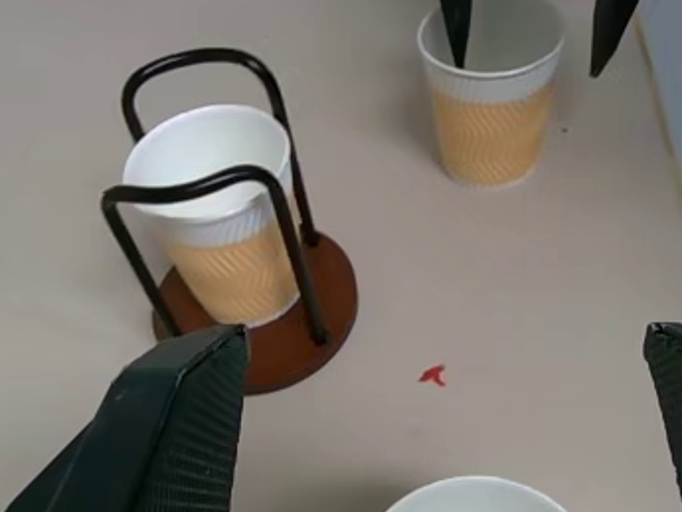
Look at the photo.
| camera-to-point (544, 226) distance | 16.7 inches |
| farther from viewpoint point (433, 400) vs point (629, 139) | point (629, 139) |
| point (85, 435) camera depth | 2.8 inches |
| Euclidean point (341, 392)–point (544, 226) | 5.8 inches |
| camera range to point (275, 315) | 15.2 inches |
